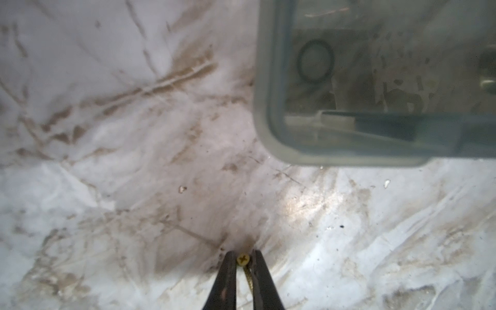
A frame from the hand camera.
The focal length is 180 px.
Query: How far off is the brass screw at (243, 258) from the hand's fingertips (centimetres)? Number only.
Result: 0.3
